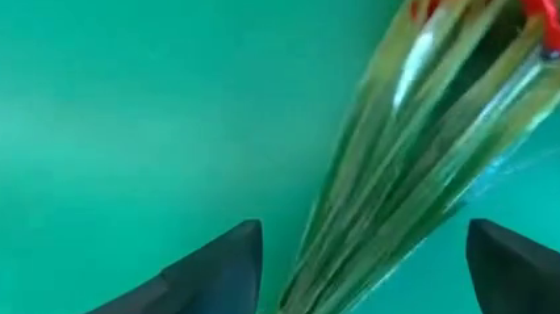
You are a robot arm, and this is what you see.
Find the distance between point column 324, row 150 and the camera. In this image, the depth of point column 324, row 150 is roughly 13.3 cm.
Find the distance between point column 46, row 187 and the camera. In this image, the depth of point column 46, row 187 is roughly 14.9 cm.
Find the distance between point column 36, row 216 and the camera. In this image, the depth of point column 36, row 216 is roughly 14.9 cm.
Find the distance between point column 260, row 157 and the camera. In this image, the depth of point column 260, row 157 is roughly 13.6 cm.
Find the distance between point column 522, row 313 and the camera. In this image, the depth of point column 522, row 313 is roughly 7.8 cm.
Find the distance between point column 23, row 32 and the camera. In this image, the depth of point column 23, row 32 is roughly 15.4 cm.
